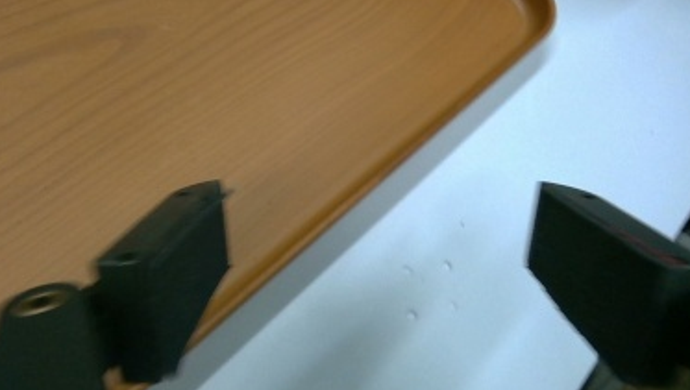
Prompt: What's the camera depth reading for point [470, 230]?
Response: 6.1 in

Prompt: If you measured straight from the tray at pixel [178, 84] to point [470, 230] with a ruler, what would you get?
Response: 5.2 in

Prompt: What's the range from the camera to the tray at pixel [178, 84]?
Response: 6.4 in

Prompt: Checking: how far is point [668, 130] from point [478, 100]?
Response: 3.7 in

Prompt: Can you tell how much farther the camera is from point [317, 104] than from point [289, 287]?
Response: 1.1 in

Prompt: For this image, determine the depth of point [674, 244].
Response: 2.7 in

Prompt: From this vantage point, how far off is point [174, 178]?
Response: 5.7 in

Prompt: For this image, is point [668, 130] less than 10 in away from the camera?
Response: yes

